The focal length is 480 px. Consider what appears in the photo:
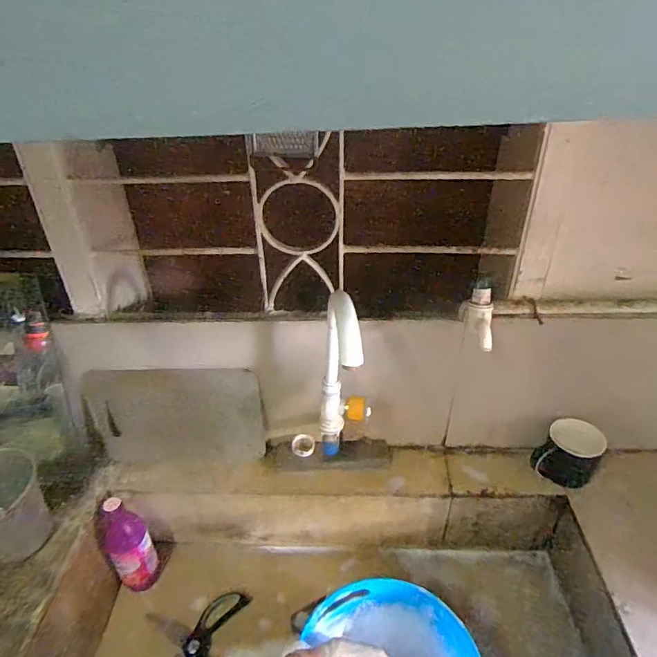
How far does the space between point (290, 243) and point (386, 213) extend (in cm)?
14.5

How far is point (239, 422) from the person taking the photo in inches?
33.97

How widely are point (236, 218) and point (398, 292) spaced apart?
37.7 centimetres

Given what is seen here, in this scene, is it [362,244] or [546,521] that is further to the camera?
[546,521]

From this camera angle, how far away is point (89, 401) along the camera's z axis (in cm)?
81.4

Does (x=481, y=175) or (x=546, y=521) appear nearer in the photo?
(x=481, y=175)

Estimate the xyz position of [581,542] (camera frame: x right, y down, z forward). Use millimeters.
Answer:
(421, 357, 799)

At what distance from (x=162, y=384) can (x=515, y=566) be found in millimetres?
691

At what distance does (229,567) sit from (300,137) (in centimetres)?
73.7

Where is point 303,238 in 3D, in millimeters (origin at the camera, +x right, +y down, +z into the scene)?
(-35, -129, 686)

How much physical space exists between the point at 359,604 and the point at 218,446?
1.164ft

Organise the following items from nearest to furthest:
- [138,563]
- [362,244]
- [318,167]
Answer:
1. [318,167]
2. [362,244]
3. [138,563]

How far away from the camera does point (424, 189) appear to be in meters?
0.685

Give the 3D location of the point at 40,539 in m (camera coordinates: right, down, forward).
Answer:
(-0.436, 0.320, 0.726)

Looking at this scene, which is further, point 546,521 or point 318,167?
point 546,521

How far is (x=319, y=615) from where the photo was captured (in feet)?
2.155

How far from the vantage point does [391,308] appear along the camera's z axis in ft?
2.479

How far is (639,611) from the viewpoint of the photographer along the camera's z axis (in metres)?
0.727

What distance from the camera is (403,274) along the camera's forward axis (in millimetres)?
740

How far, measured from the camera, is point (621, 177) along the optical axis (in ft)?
2.501

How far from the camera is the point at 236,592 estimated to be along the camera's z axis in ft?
2.775

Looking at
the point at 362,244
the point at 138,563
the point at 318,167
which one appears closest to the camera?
the point at 318,167

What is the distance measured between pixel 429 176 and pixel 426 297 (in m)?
0.184
